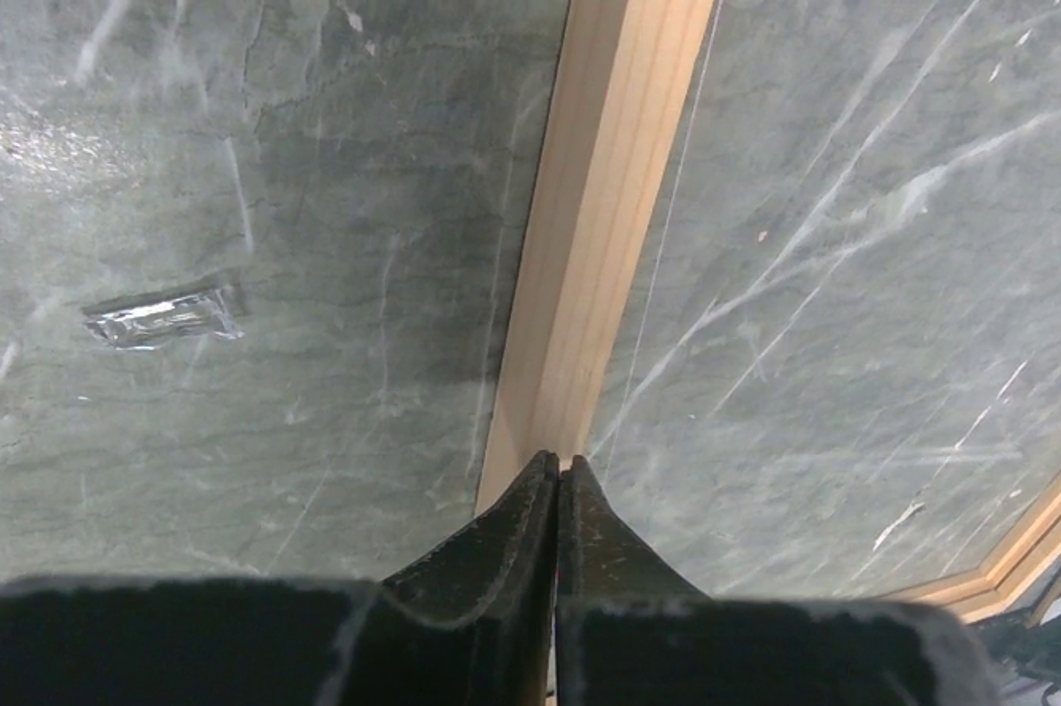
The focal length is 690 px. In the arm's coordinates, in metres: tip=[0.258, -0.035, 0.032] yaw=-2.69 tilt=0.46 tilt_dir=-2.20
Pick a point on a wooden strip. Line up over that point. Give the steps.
Wooden strip: pixel (630, 38)
Spot straight below the gripper: (519, 393)
Gap right in the image ≈ 0.016 m
Gap up in the image ≈ 0.082 m
Image right, in the arm's axes = (cos(yaw), sin(yaw)) = (cos(-2.69), sin(-2.69)) = (-0.900, -0.436)
Image up, in the arm's axes = (-sin(yaw), cos(yaw)) = (0.436, -0.900)
Move = gap right × image right + gap up × image up = 0.016 × (-0.900, -0.436) + 0.082 × (0.436, -0.900) = (0.021, -0.081) m
Target = tip + move = (0.258, -0.035) + (0.021, -0.081) = (0.279, -0.116) m
Length of the move = √(0.021² + (-0.081)²) = 0.084 m
Already lined up (within 0.02 m)? 0.084 ≥ 0.02, so no
